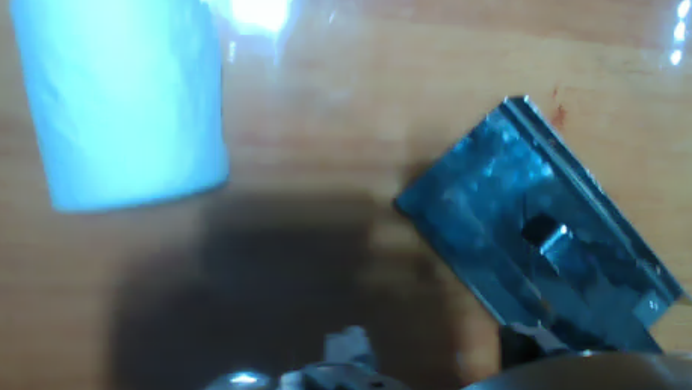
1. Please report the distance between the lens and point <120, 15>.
Judging by eye, point <120, 15> is 31.0 cm from the camera.
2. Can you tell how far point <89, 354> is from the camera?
Looking through the camera, point <89, 354> is about 41.9 cm away.
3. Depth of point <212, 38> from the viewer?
Point <212, 38> lies at roughly 35.9 cm from the camera.
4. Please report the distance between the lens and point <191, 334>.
In this image, the depth of point <191, 334> is roughly 42.7 cm.
